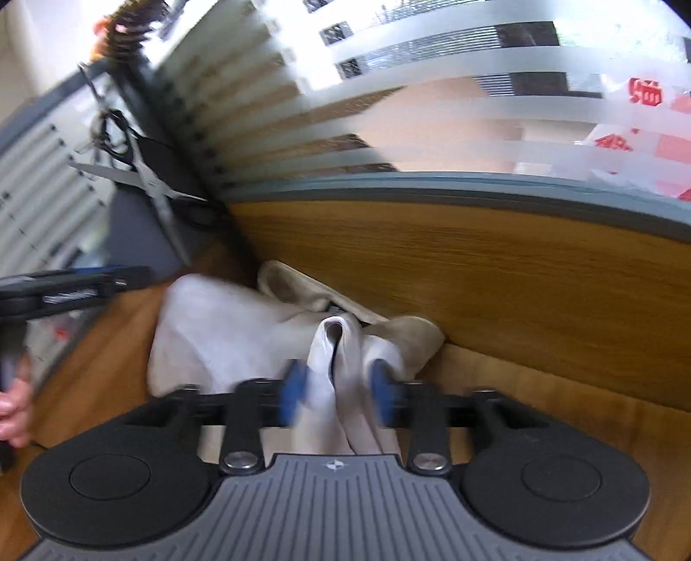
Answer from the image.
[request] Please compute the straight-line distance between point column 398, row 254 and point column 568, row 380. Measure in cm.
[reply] 14.6 centimeters
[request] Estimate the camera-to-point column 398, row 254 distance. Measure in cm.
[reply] 20.0 centimeters
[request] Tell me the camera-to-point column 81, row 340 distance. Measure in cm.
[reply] 23.8 centimeters
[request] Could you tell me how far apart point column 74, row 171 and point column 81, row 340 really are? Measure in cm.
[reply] 16.2 centimeters
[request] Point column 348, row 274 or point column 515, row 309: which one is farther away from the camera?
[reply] Point column 348, row 274
